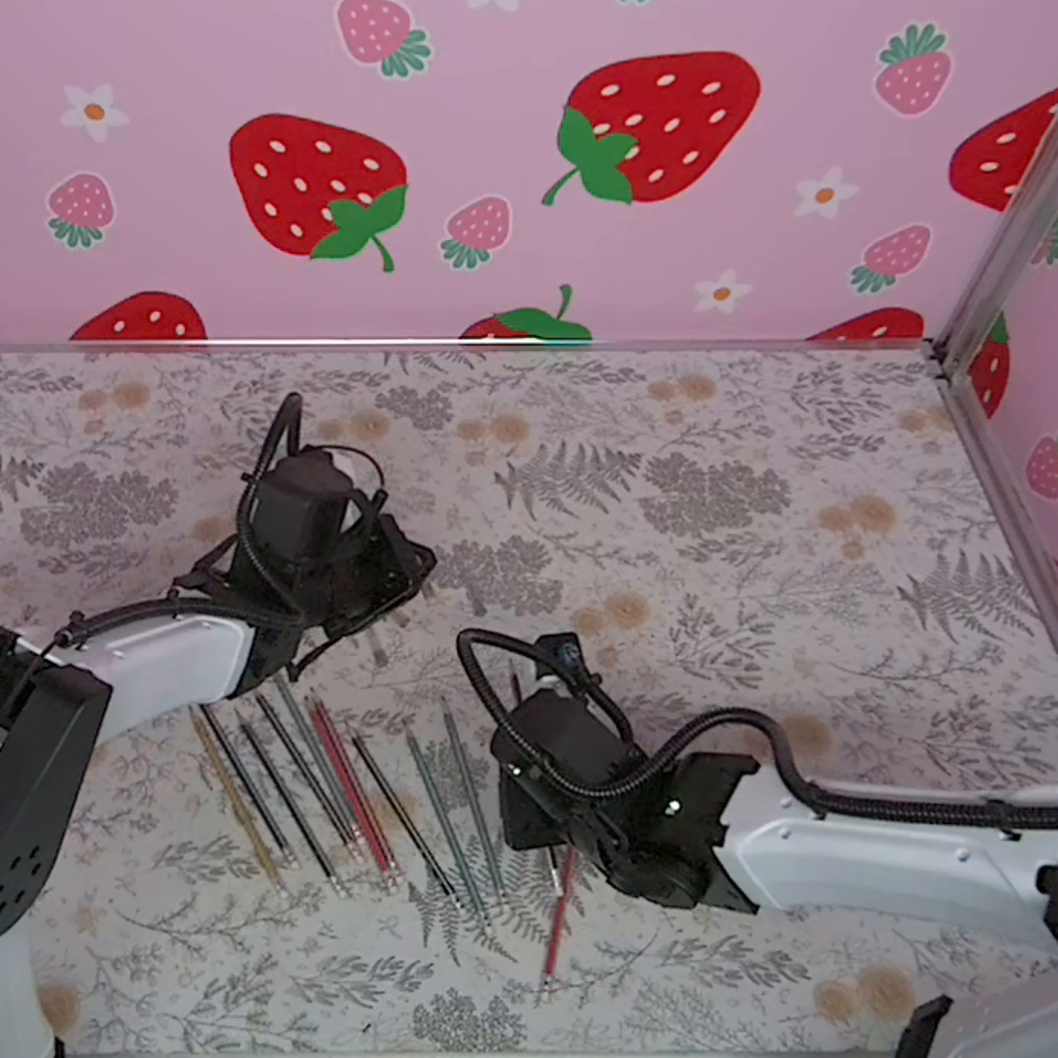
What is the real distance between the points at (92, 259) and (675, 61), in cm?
61.2
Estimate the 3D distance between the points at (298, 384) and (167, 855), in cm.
52.2
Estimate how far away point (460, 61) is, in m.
1.014
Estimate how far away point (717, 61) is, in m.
1.005
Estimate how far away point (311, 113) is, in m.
1.057
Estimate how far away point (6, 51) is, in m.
1.002
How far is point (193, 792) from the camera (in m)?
0.918
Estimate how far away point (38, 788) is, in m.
0.492
